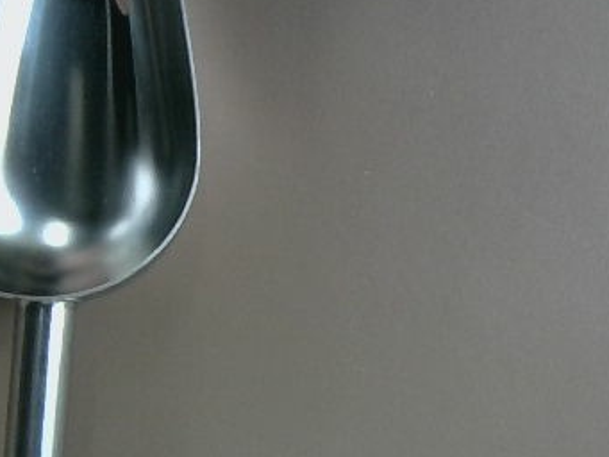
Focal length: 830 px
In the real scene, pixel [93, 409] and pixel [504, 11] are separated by two hundred twenty-one millimetres, point to point.
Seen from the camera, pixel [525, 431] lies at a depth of three hundred twenty-one millimetres.
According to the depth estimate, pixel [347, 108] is three hundred twenty-one millimetres from the camera.
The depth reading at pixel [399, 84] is three hundred twenty-one millimetres.
